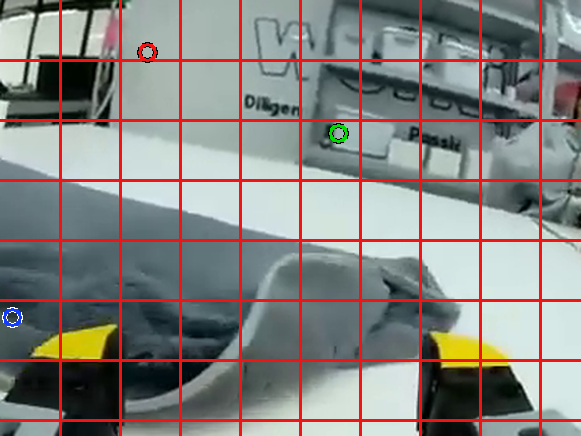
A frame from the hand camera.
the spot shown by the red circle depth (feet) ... 8.2
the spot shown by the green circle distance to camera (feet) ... 7.3
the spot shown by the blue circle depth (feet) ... 0.5
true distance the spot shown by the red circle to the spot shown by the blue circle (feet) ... 9.6
